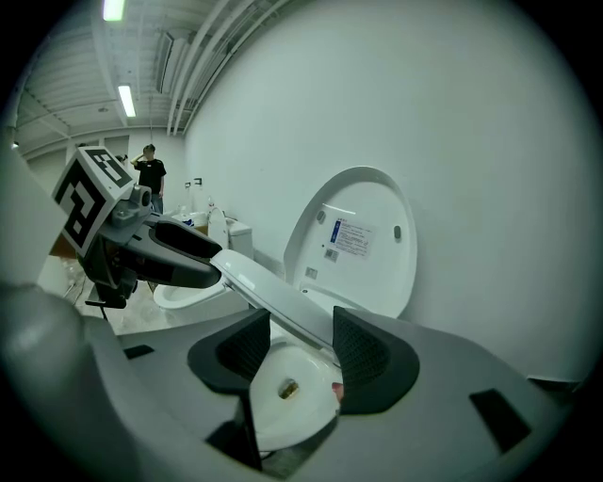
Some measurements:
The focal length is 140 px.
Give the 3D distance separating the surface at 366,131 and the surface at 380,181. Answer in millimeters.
217 mm
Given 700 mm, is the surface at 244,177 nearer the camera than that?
No
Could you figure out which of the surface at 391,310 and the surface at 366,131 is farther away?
The surface at 366,131
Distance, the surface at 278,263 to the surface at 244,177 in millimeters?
708 mm
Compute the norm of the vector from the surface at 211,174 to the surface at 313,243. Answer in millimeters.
1727 mm
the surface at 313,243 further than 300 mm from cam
Yes
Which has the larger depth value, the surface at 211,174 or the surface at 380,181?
The surface at 211,174
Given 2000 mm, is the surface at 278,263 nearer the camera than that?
Yes
